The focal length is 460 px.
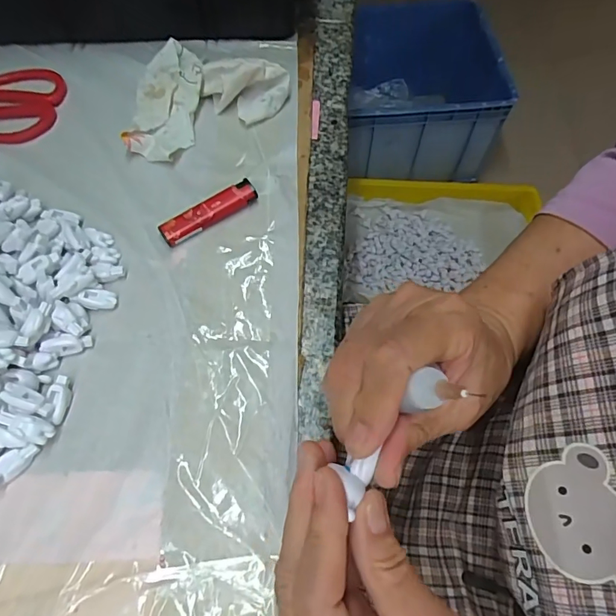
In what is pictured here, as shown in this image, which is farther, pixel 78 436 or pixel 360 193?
pixel 360 193

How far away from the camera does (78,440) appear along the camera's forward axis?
269mm

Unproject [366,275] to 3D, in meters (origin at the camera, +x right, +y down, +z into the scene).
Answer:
(0.149, -0.083, 1.166)

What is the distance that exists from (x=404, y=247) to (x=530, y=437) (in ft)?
3.327

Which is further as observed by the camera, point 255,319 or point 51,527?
point 255,319

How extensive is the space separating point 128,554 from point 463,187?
1192mm

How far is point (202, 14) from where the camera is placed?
421mm

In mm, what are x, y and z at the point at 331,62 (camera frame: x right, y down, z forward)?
(23, -237, 440)

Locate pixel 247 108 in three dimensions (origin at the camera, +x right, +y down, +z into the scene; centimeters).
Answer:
(-5.2, -17.1, 39.0)

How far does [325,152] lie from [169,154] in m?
0.127

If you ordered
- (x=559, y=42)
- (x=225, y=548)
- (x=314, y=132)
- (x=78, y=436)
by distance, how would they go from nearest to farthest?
(x=225, y=548)
(x=78, y=436)
(x=314, y=132)
(x=559, y=42)

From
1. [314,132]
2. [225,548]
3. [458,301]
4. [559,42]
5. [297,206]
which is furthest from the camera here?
[559,42]

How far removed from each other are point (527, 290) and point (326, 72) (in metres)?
0.294

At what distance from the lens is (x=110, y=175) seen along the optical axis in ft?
1.200

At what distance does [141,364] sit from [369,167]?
1.032 m

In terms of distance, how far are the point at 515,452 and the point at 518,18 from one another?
130.2cm

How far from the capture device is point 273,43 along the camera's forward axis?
0.445 metres

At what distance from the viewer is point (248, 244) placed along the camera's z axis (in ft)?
1.085

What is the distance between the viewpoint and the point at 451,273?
3.767ft

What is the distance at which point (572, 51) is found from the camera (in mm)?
1257

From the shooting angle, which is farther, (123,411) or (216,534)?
(123,411)

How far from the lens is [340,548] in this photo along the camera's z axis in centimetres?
16.0

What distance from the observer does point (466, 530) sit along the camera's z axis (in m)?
0.300
